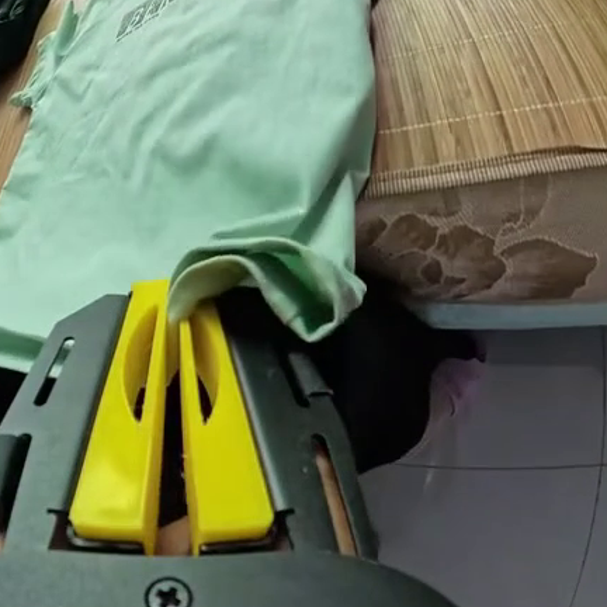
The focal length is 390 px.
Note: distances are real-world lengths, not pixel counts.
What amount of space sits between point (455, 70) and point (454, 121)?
58 mm

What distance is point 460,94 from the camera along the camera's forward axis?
0.32 m

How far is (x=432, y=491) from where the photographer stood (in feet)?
3.06

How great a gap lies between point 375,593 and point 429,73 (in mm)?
392

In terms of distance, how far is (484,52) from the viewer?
1.028 feet

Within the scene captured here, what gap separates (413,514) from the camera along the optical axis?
929mm

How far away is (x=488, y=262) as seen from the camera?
362mm

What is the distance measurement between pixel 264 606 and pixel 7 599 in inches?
1.49

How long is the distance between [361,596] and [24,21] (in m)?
1.42

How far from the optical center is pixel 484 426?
35.90 inches

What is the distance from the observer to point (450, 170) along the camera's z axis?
0.31 m

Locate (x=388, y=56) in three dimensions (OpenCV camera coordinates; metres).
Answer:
(0.098, -0.237, 0.350)

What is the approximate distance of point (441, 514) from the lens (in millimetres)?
911

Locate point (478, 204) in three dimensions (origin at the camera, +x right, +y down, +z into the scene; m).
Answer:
(0.151, -0.080, 0.321)

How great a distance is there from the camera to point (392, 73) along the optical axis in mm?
346

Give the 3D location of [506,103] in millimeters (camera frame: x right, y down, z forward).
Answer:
(183, -162, 298)
